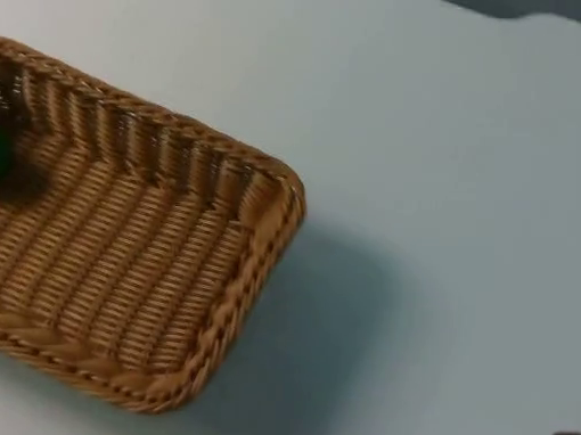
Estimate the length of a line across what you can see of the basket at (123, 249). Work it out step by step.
True size ≈ 19.4 cm
Edge pixels: (30, 364), (145, 102)
Apparent size = √((145 - 30)² + (364 - 102)²) = 286 px
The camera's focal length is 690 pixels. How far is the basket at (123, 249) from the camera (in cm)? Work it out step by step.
Distance = focal length · true size / apparent size = 690 · 19.4 / 286 = 46.8 cm
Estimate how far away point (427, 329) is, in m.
0.511
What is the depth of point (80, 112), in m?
0.503
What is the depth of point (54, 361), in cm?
41.9
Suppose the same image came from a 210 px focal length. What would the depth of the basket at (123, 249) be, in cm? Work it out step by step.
Distance = focal length · true size / apparent size = 210 · 19.4 / 286 = 14.2 cm
